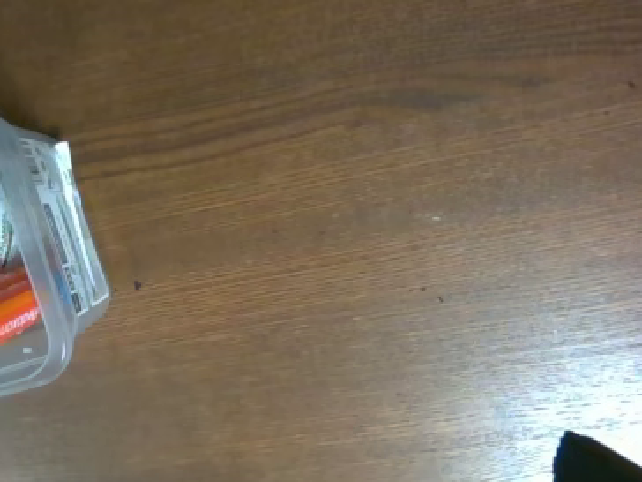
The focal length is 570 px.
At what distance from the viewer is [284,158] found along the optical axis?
32.7cm

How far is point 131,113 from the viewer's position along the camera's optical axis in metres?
0.321

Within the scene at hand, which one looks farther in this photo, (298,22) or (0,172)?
(298,22)

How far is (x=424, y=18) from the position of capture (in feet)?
1.059

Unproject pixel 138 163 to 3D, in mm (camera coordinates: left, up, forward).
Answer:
(106, 45, 324)

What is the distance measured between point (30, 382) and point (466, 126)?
0.845ft

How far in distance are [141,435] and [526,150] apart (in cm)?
27.8

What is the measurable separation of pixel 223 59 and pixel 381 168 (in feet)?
0.353

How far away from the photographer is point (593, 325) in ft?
1.124

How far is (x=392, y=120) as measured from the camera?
327mm

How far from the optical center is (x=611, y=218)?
33.7 centimetres

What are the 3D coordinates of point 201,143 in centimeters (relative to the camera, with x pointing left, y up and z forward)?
(6.9, 5.5, 32.4)

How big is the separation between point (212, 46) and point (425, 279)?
0.583 feet

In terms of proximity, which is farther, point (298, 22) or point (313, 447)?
point (313, 447)

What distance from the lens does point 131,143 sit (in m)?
0.323

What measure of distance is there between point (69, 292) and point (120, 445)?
5.22 inches

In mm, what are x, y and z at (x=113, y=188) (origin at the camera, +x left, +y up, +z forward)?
(122, 31, 325)

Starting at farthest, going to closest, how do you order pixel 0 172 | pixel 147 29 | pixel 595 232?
pixel 595 232
pixel 147 29
pixel 0 172

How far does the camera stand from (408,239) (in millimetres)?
334

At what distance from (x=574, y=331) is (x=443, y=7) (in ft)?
0.629

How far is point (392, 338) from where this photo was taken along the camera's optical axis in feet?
1.114

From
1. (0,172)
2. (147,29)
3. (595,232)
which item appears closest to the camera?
(0,172)

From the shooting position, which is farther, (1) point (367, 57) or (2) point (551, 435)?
(2) point (551, 435)
